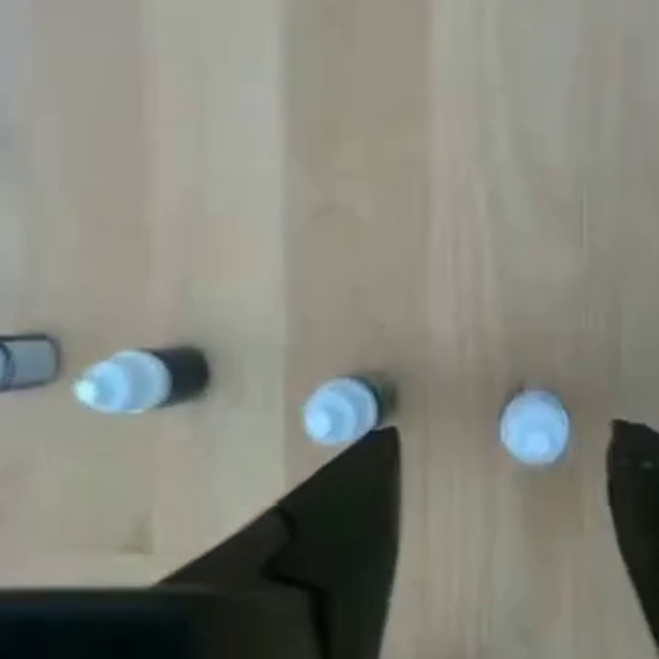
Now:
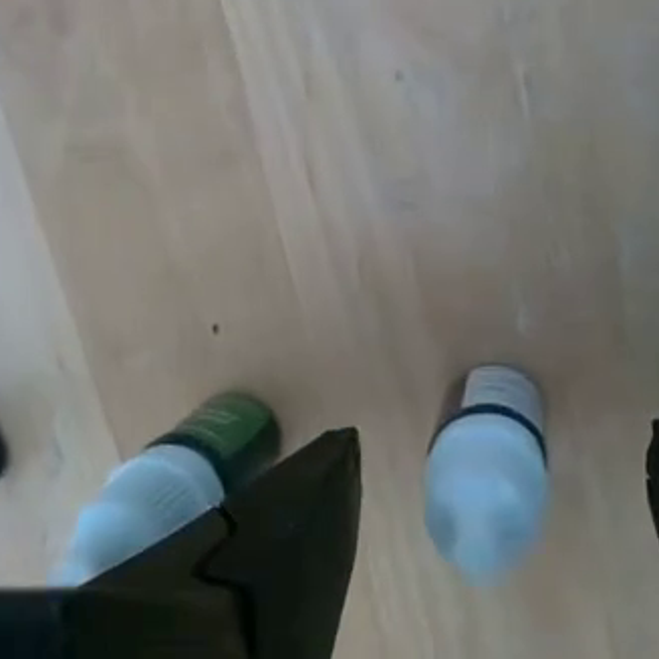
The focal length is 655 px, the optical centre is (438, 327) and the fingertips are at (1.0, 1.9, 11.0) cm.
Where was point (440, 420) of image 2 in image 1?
[502, 407]
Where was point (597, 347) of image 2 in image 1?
[600, 379]
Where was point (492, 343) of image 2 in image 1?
[540, 367]
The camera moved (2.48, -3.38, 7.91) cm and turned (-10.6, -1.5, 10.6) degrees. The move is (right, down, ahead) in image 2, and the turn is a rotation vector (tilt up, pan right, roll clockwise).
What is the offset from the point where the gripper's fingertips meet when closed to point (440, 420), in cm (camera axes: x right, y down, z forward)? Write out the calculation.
In image 1: (502, 407)
Lens distortion: small
Corrected for the turn = (502, 407) rotated by (10.6, 1.5, -10.6) degrees = (521, 271)
Shift in y = 271 − 420 = -149 px
Pixels from centre = 271 − 327 = -56 px
Depth = (focal length × move down − pixels from centre × move ahead) / shift = (655 × (-3.38) − (-56) × 7.91) / (-149) = (-2213.9 − (-442.96)) / (-149) = -1770.94 / (-149) = 11.9 cm
Right of the camera = (x − centre x) × depth / focal length = (440 − 438) × 11.9 / 655 = 0.0 cm
Down from the camera = (y − centre y) × depth / focal length = (420 − 327) × 11.9 / 655 = 1.7 cm
From the fingertips = (right, down, depth) − fingertips = (0.0, 1.7, 11.9) − (1.0, 1.9, 11.0) = (-1.0, -0.2, 0.9) cm
Between the fingers? maybe
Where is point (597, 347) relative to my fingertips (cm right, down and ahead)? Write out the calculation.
In image 1: (600, 379)
Lens distortion: small
Corrected for the turn = (600, 379) rotated by (10.6, 1.5, -10.6) degrees = (615, 225)
Shift in y = 225 − 347 = -122 px
Pixels from centre = 225 − 327 = -102 px
Depth = (focal length × move down − pixels from centre × move ahead) / shift = (655 × (-3.38) − (-102) × 7.91) / (-122) = (-2213.9 − (-806.82)) / (-122) = -1407.08 / (-122) = 11.5 cm
Right of the camera = (x − centre x) × depth / focal length = (597 − 438) × 11.5 / 655 = 2.8 cm
Down from the camera = (y − centre y) × depth / focal length = (347 − 327) × 11.5 / 655 = 0.4 cm
From the fingertips = (right, down, depth) − fingertips = (2.8, 0.4, 11.5) − (1.0, 1.9, 11.0) = (1.8, -1.5, 0.5) cm
Between the fingers? maybe
